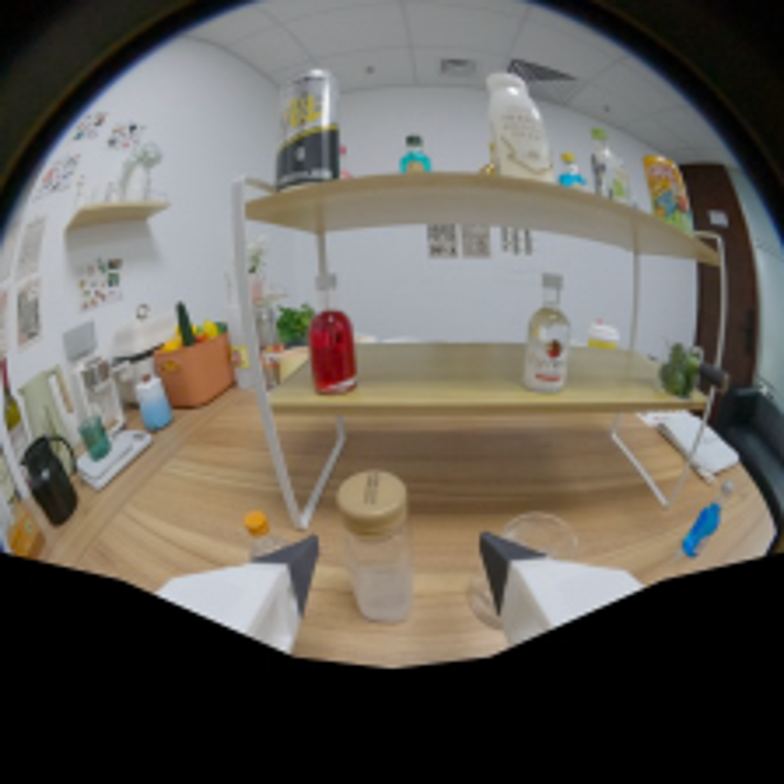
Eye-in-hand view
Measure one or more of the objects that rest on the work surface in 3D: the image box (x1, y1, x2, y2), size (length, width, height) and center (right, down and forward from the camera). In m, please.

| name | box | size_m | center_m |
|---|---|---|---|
| glass jar with lid | [336, 469, 413, 623] | [0.041, 0.037, 0.145] | [-0.007, 0.124, 0.187] |

